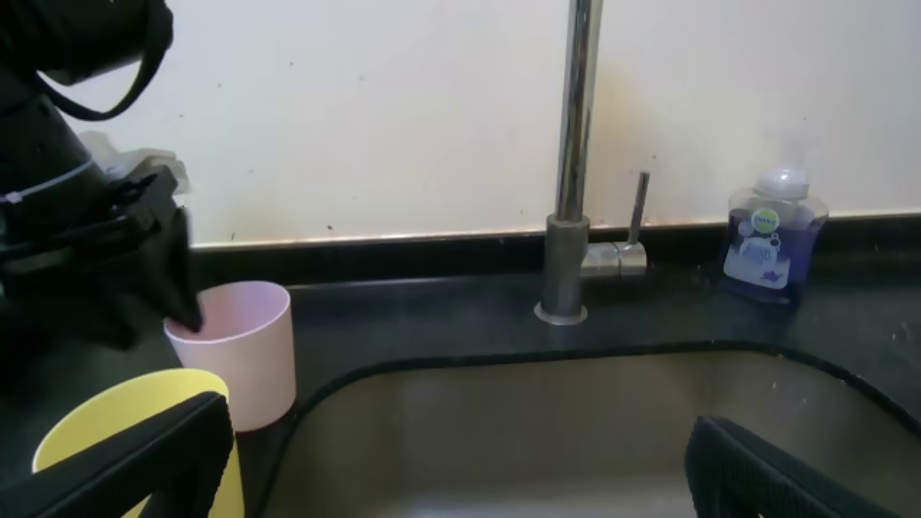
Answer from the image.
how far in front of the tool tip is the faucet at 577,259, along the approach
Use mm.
286

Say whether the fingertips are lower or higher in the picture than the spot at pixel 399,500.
higher

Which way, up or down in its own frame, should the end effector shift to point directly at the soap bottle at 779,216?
down

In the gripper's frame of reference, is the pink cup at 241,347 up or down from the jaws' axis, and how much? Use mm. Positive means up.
-102

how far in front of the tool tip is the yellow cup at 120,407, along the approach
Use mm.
103

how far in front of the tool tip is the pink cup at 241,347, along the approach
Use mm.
153

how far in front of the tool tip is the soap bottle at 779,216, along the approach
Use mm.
328

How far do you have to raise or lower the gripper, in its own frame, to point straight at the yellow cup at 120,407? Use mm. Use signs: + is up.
-102

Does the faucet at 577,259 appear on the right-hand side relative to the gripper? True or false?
true

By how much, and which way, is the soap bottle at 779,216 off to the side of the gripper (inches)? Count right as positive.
11

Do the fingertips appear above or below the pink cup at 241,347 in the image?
below

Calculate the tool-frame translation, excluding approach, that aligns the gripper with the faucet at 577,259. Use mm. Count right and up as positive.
96, -110

